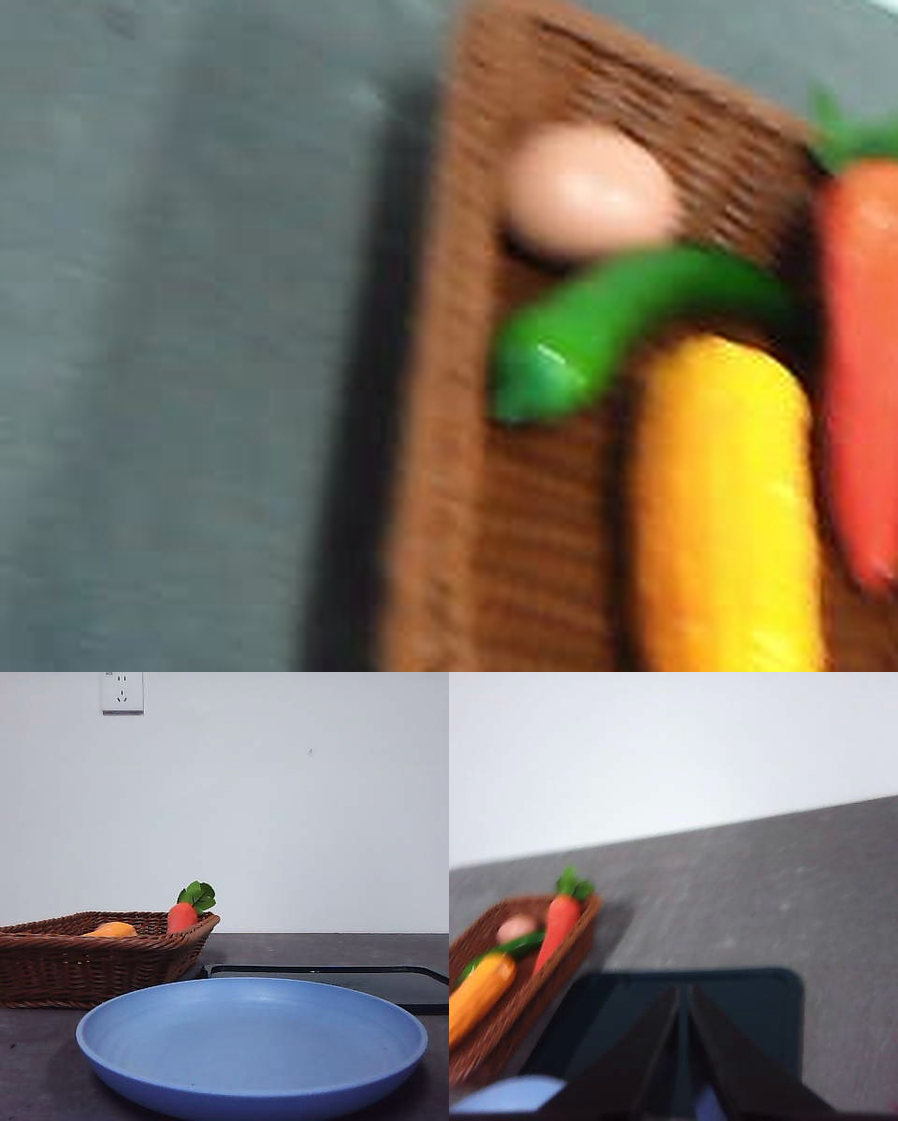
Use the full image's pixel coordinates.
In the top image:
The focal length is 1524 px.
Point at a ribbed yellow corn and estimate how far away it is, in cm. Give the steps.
Position in the image: (720, 565)
Edge pixels: (632, 581), (818, 571)
Size in the image = sqrt((818 - 632)**2 + (581 - 571)**2) = 186 px
True size ~ 4.5 cm
Distance from the camera = focal length * true size / size in the image = 1524 * 4.5 / 186 = 36.9 cm
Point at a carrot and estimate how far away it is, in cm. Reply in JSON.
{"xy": [879, 357], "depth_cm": 46.0}
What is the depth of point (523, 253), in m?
0.462
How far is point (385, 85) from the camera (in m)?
0.512
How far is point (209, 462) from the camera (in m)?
0.368
